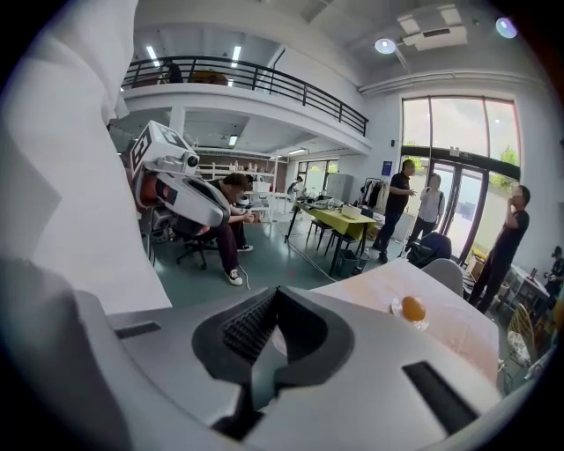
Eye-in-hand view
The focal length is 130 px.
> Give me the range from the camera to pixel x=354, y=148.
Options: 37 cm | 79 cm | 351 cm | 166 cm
351 cm
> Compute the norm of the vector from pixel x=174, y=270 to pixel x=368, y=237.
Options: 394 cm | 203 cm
394 cm
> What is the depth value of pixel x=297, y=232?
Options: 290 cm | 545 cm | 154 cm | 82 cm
290 cm
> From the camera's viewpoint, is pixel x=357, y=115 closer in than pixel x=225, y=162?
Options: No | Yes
Yes
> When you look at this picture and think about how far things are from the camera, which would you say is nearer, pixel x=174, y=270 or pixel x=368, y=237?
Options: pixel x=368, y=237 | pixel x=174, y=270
pixel x=174, y=270
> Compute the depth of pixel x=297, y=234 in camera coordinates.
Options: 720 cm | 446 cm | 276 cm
276 cm
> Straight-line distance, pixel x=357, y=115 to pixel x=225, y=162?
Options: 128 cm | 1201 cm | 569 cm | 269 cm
569 cm
